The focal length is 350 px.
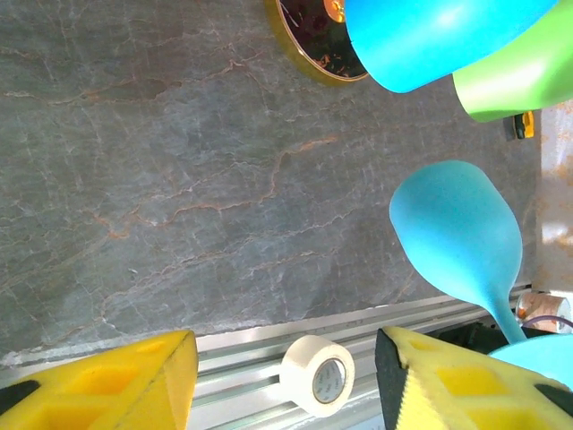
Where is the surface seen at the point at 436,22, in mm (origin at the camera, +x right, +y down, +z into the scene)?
(78, -98, 176)

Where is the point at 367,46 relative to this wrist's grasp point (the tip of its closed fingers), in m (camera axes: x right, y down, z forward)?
(0.048, -0.132, 0.108)

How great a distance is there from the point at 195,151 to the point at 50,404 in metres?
0.253

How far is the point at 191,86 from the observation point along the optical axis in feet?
0.965

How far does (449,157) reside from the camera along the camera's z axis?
51.3cm

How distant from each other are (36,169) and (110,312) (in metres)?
0.111

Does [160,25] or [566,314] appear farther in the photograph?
[566,314]

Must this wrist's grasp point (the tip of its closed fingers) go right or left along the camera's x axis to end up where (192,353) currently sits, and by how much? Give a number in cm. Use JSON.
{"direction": "left", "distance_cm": 2.5}

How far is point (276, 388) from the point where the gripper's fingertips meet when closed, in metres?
0.281

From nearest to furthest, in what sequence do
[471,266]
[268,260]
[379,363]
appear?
1. [379,363]
2. [471,266]
3. [268,260]

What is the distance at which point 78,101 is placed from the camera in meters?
0.247

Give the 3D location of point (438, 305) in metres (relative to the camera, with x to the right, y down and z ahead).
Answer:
(0.220, 0.127, 0.494)

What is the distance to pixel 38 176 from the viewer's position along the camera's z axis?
23.4 centimetres

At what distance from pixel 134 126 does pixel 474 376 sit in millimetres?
269

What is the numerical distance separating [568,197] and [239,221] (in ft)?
2.359

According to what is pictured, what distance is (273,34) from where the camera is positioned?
341 mm

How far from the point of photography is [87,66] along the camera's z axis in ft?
0.823

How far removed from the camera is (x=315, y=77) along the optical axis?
0.364 metres

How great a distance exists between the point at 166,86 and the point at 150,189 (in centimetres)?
8.4

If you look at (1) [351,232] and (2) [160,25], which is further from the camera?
(1) [351,232]

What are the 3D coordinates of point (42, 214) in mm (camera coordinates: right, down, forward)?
(-161, -1, 235)

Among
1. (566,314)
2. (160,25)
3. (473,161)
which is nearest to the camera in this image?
(160,25)

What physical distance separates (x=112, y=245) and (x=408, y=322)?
14.61 inches

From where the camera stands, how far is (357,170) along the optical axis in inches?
15.93

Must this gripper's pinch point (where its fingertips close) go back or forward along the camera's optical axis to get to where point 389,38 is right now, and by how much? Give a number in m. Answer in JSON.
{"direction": "forward", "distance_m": 0.099}

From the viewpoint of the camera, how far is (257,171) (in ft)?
1.081

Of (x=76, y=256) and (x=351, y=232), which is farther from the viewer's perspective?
(x=351, y=232)
